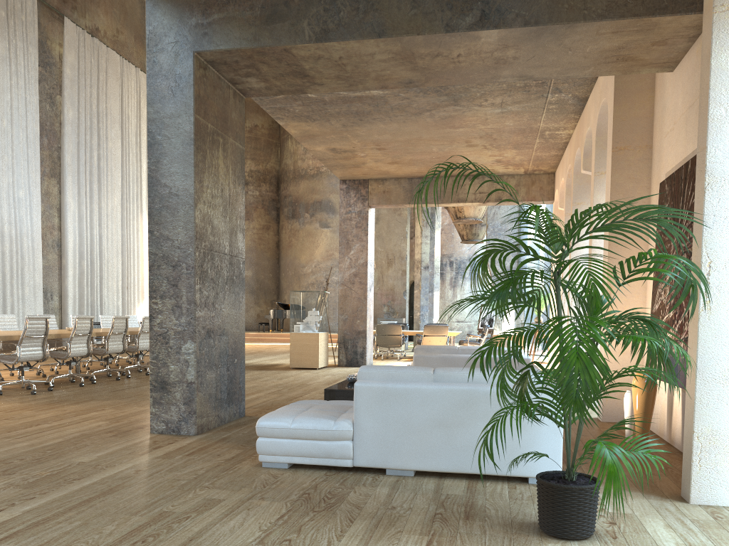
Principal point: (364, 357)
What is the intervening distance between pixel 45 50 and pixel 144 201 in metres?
5.21

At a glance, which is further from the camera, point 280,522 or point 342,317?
point 342,317

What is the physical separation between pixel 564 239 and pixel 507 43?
298 cm

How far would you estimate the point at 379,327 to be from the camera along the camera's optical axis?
49.1ft

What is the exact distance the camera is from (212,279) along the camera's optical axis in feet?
18.7

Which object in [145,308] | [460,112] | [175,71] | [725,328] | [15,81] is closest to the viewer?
[725,328]

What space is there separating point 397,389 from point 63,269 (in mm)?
14959

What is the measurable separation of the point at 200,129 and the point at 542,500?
13.9 ft

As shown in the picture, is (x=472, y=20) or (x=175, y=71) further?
(x=175, y=71)

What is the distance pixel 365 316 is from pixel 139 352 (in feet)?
14.9

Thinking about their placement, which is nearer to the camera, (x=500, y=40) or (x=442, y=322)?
(x=500, y=40)

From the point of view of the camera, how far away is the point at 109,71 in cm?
1798

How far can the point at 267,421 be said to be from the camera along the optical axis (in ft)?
14.1

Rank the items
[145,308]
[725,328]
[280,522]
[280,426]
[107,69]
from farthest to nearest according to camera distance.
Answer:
[145,308]
[107,69]
[280,426]
[725,328]
[280,522]

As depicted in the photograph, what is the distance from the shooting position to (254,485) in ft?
12.7

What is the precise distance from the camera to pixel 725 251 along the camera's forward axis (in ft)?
11.5

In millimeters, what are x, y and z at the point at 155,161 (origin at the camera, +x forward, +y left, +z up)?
(5383, 1798, 1693)

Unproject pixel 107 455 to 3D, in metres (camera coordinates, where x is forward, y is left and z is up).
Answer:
(4.67, 1.92, -0.73)

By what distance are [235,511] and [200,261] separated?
2774mm

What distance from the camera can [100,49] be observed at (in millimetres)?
17565

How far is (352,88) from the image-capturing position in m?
6.05

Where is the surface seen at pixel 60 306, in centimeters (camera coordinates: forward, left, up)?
(1644, 800, 135)

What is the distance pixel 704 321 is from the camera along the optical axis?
3.53 metres
